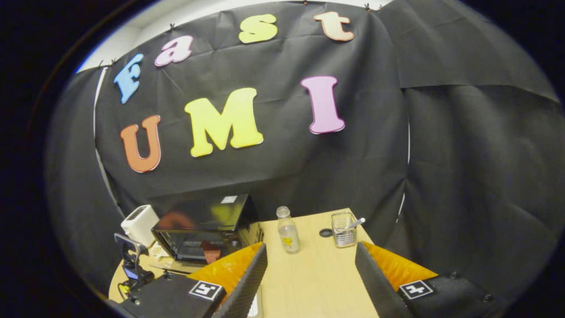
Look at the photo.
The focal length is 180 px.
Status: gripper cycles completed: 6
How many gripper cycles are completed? The status message says 6 gripper cycles are completed.
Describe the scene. A wide fisheye view shows a light wooden table with a bottle, a small wire basket and a dark, shiny box-like appliance on or near it. Behind it hangs a black cloth with large colourful letters, and two gripper fingers with orange parts reach in from the bottom.
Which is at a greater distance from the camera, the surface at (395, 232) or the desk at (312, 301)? Looking at the surface at (395, 232) and the desk at (312, 301), the one further back is the surface at (395, 232).
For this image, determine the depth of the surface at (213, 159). The distance from the camera to the surface at (213, 159) comes out to 76.0 cm.
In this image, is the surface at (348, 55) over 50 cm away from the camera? Yes
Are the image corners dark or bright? The corners are dark, with black around the rounded fisheye view.
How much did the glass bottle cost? The photo can't show what the bottle cost, so I can't tell.
